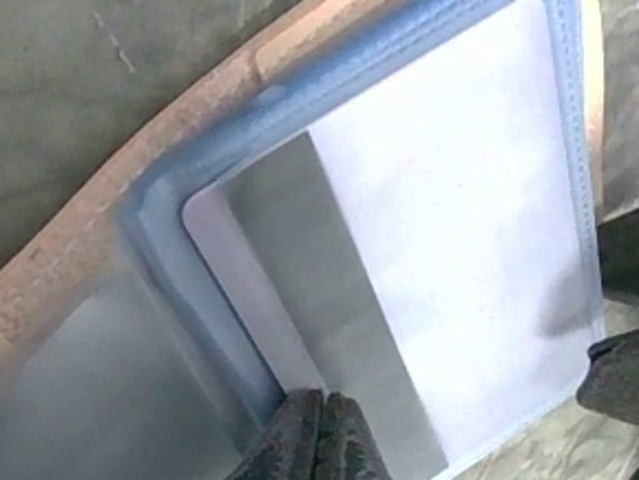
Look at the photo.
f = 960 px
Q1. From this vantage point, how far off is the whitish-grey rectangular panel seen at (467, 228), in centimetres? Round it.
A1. Roughly 14 centimetres.

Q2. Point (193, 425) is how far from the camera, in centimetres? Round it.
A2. Around 13 centimetres.

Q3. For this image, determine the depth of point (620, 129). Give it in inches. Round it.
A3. Its depth is about 7 inches.

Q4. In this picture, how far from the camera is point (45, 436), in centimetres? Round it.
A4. The depth is 12 centimetres.

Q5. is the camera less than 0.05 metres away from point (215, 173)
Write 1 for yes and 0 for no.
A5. 0

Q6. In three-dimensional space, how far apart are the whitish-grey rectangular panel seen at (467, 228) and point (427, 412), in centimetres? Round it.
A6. I get 4 centimetres.

